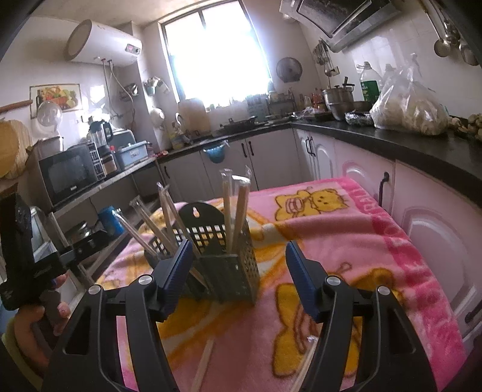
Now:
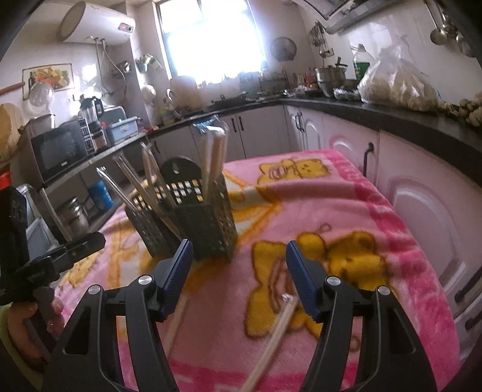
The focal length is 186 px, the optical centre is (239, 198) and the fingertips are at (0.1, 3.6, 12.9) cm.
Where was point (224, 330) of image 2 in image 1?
[252, 371]
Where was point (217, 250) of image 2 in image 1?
[242, 295]
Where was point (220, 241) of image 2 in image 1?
[244, 287]
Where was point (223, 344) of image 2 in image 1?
[251, 384]
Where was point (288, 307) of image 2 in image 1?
[313, 348]
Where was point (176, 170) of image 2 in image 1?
[196, 214]
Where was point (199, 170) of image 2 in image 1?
[221, 216]
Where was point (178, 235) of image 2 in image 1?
[203, 282]
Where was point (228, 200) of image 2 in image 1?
[251, 245]
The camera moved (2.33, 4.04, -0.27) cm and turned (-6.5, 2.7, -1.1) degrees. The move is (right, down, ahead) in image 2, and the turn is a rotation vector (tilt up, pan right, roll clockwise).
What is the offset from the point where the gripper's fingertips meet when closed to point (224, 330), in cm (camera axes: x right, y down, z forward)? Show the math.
Same point in image 1: (252, 371)
Lens distortion: too large to triangulate
Depth by eye ≈ 18.5 cm
Right of the camera ≈ -1.9 cm
Down from the camera ≈ 16.4 cm
From the fingertips = (right, down, depth) − fingertips = (-1.9, 16.4, 18.5) − (0.1, 3.6, 12.9) = (-2.0, 12.8, 5.6) cm
Is that point where the fingertips would close? no
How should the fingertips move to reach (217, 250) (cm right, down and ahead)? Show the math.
Same point in image 1: (242, 295)
Lens distortion: too large to triangulate
Depth by eye ≈ 28.7 cm
Right of the camera ≈ -3.5 cm
Down from the camera ≈ 8.3 cm
From the fingertips = (right, down, depth) − fingertips = (-3.5, 8.3, 28.7) − (0.1, 3.6, 12.9) = (-3.6, 4.7, 15.8) cm
Is that point where the fingertips would close? no
